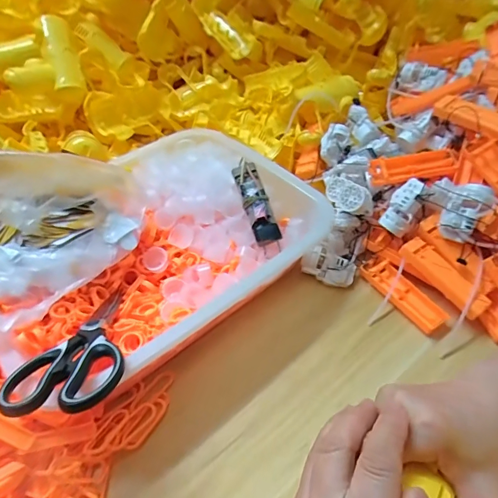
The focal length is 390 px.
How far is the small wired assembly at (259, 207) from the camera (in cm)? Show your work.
Endpoints: (240, 159), (271, 243)
Real size ≈ 11.1 cm
Size in the image = √((271 - 240)² + (243 - 159)²) = 90 px
Depth = focal length × real size / size in the image = 390 × 11.1 / 90 = 48.1 cm
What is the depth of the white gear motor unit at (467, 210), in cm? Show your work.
Endpoints: (428, 199), (497, 199)
Real size ≈ 8.3 cm
Size in the image = 497 - 428 = 69 px
Depth = focal length × real size / size in the image = 390 × 8.3 / 69 = 46.9 cm
